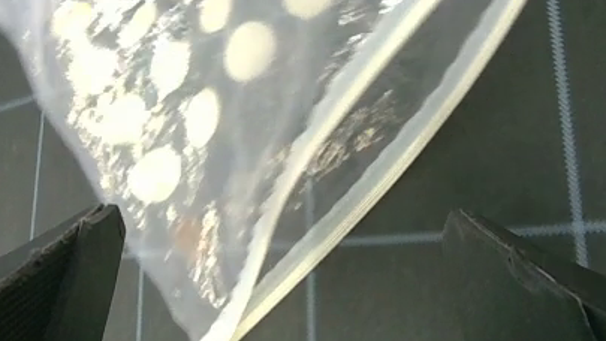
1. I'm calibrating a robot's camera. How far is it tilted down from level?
54°
